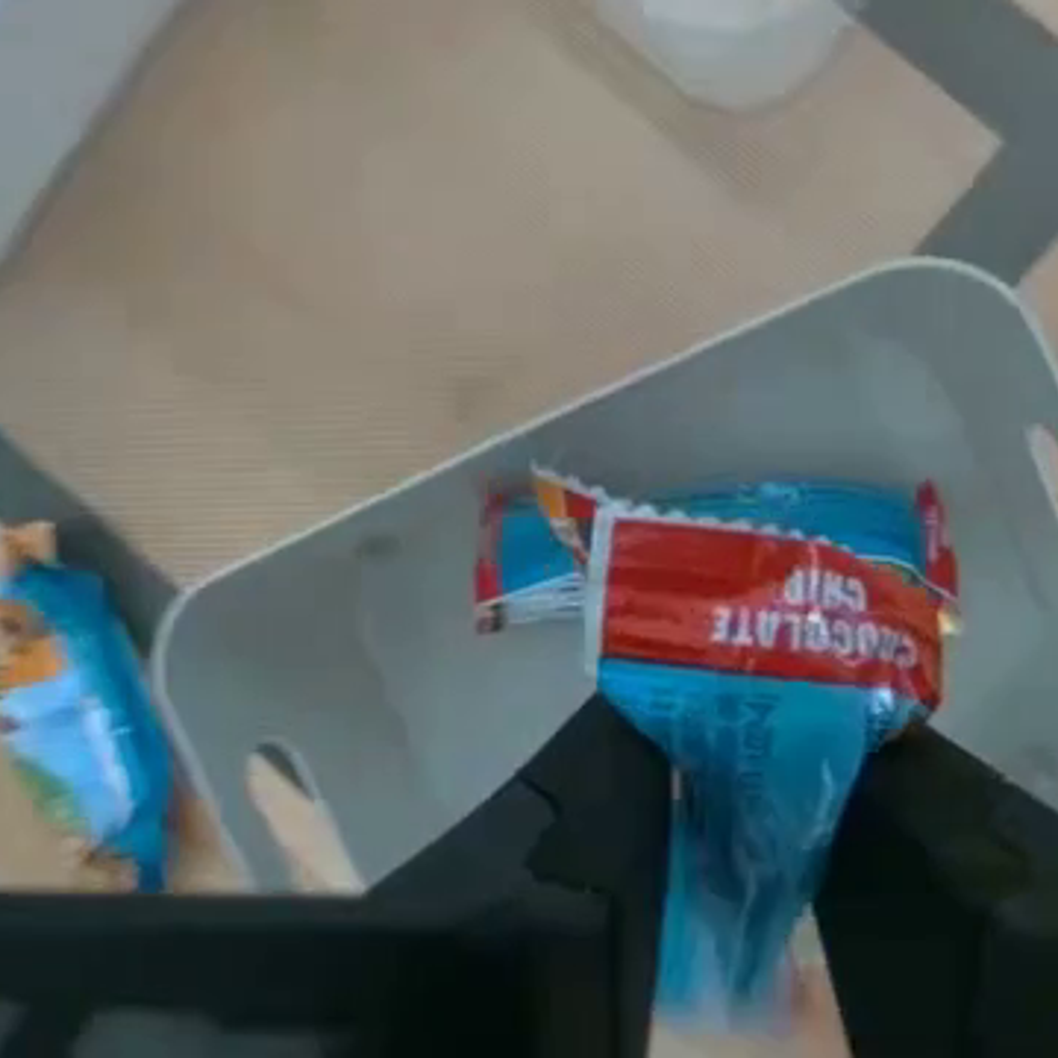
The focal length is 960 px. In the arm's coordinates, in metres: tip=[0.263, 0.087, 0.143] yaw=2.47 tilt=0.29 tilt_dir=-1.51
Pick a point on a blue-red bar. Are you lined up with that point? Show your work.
Blue-red bar: at (753, 683)
Spot straight below the gripper: (734, 691)
Offset right in the image ≈ 0.005 m
Offset up in the image ≈ 0.012 m
Image right, in the arm's axes = (cos(yaw), sin(yaw)) = (cos(2.47), sin(2.47)) = (-0.783, 0.622)
Image up, in the arm's axes = (-sin(yaw), cos(yaw)) = (-0.622, -0.783)
Move = offset right × image right + offset up × image up = 0.005 × (-0.783, 0.622) + 0.012 × (-0.622, -0.783) = (-0.011, -0.006) m
Goal = tip + move = (0.263, 0.087) + (-0.011, -0.006) = (0.252, 0.081) m
Distance to move = √((-0.011)² + (-0.006)²) = 0.013 m
Lined up (within 0.02 m)? 0.013 < 0.02, so yes
